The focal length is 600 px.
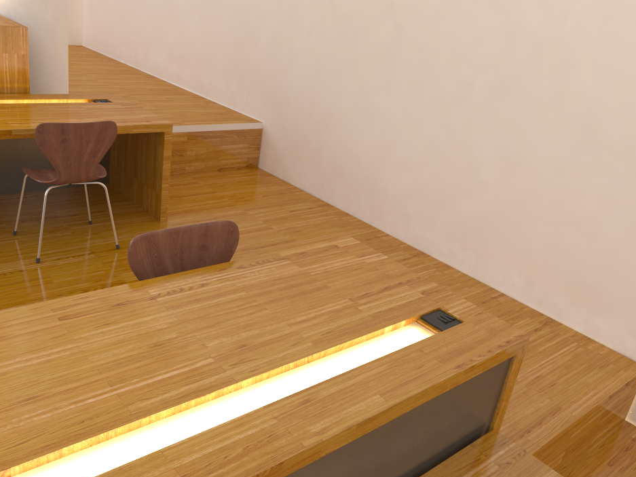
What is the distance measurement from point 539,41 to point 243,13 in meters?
2.58

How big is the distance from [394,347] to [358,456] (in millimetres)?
340

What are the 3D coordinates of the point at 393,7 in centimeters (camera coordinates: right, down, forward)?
(46, -142, 367)

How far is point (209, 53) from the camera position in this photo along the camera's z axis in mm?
5232

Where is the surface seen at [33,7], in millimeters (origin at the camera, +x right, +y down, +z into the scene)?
(-1815, -1473, 3800)

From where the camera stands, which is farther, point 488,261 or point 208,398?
point 488,261

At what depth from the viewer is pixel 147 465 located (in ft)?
3.55

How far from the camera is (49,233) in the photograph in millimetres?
3254

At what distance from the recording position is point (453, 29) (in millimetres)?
3391

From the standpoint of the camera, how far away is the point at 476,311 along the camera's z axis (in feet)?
6.00

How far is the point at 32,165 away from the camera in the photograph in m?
3.69

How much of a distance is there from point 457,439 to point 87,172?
2.17 meters

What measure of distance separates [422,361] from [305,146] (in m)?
3.13

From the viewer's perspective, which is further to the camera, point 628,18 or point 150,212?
point 150,212

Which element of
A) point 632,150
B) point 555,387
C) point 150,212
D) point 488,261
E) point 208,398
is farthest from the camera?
point 150,212

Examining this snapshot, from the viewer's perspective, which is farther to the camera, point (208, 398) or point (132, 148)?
point (132, 148)

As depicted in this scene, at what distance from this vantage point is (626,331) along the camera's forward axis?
116 inches

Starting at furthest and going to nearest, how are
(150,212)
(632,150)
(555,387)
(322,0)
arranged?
(322,0)
(150,212)
(632,150)
(555,387)

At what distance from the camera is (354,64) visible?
157 inches

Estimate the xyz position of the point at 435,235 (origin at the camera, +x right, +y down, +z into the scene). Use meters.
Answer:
(0.72, -0.02, 3.71)

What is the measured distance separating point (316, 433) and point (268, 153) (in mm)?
3778

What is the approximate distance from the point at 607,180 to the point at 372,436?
211cm

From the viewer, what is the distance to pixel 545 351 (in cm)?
288
